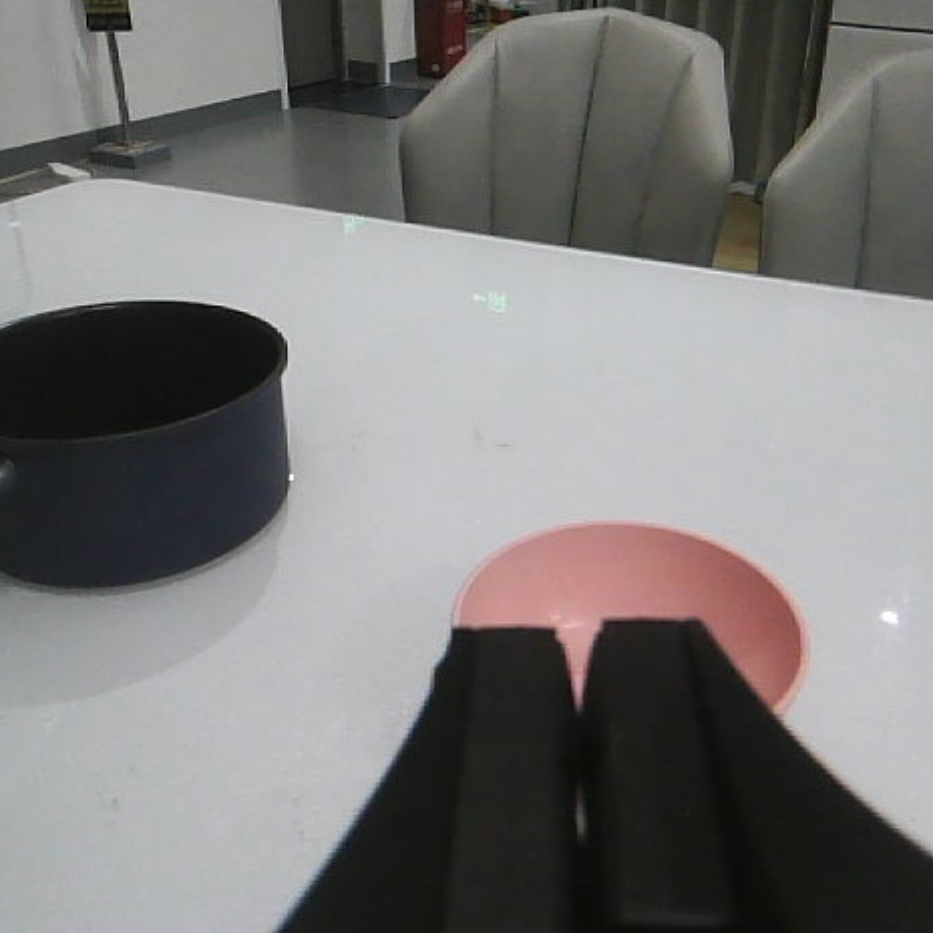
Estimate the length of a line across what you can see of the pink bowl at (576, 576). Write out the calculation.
Actual span ≈ 13.2 cm
Edges: (460, 594), (803, 625)
Span in the image = √((803 - 460)² + (625 - 594)²) = 344 px
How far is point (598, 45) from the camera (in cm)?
142.1
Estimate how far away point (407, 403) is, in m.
0.657
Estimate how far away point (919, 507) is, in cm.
56.6
